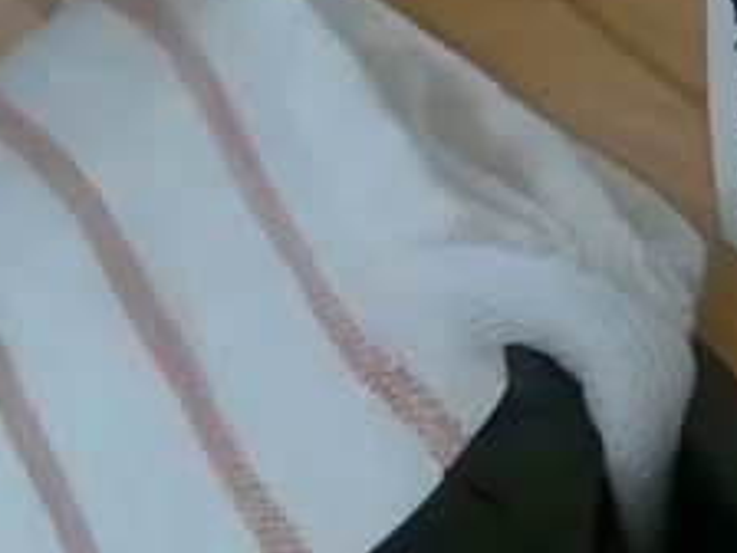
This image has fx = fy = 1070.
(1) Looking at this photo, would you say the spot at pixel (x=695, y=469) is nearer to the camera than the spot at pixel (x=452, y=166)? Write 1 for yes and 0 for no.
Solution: 1
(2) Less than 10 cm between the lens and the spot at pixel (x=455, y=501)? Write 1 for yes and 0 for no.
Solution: 1
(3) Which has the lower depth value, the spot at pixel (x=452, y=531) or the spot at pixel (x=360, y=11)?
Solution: spot at pixel (x=452, y=531)
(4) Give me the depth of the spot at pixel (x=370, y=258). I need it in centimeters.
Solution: 15.2
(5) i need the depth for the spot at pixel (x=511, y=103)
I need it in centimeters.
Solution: 15.0
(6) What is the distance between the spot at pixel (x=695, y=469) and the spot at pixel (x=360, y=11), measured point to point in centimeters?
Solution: 11.1
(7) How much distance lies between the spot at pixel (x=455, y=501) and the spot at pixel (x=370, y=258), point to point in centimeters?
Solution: 8.3
